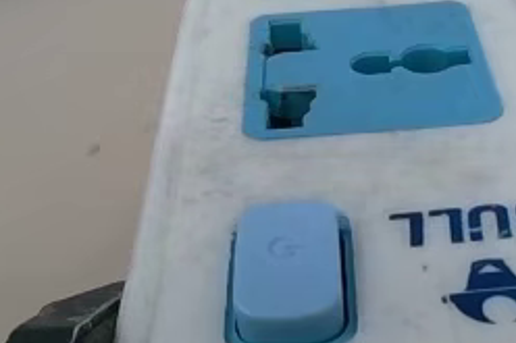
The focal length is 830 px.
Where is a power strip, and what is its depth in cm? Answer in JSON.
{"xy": [404, 337], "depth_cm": 7.7}
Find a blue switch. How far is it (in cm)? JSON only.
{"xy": [288, 283], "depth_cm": 7.9}
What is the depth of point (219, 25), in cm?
12.8
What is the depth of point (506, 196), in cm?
9.1
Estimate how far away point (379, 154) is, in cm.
9.9
